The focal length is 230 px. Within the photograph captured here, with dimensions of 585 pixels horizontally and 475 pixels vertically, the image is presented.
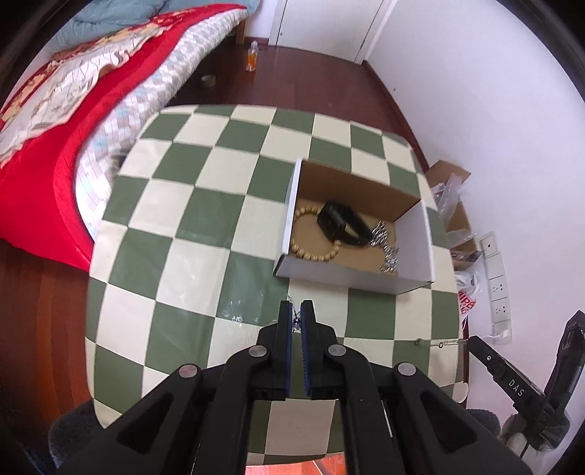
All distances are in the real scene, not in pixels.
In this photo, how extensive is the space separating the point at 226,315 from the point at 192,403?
0.620 ft

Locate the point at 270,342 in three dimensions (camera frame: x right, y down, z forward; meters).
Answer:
(-0.011, 0.041, 0.091)

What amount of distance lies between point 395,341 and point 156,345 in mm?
302

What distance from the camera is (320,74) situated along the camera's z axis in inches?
53.27

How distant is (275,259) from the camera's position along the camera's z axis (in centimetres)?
27.1

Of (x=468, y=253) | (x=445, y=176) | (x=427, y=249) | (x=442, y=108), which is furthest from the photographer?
(x=442, y=108)

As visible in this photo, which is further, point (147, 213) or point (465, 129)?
point (465, 129)

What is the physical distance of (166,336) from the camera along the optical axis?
0.211 m

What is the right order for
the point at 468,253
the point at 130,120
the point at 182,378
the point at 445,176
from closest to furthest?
1. the point at 182,378
2. the point at 130,120
3. the point at 468,253
4. the point at 445,176

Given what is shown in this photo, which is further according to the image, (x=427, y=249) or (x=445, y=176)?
(x=445, y=176)

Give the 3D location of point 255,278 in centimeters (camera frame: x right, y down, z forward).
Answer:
(-4.6, 3.6, 25.9)

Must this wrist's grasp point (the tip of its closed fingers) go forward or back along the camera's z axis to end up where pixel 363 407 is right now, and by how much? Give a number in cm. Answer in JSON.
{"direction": "back", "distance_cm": 7.9}

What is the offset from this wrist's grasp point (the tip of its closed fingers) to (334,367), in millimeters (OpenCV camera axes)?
(15, 10, -57)

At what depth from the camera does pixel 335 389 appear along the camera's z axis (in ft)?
0.215

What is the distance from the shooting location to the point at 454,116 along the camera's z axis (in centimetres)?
79.0

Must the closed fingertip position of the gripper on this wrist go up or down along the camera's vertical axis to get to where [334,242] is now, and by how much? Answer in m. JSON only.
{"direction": "up", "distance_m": 0.042}

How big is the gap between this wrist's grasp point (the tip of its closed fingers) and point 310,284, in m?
0.143

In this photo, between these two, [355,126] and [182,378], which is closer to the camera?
[182,378]

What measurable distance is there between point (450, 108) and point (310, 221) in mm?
1185

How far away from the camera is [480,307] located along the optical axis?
2.237 ft

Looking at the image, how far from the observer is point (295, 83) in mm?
1215

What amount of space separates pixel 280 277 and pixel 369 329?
0.438 ft

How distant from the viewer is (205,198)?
0.924ft

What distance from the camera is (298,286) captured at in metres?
0.267

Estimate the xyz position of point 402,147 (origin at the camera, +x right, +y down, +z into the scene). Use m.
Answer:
(0.243, -0.226, 0.429)

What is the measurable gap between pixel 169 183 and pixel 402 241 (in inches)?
13.77

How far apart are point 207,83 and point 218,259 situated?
4.383 ft
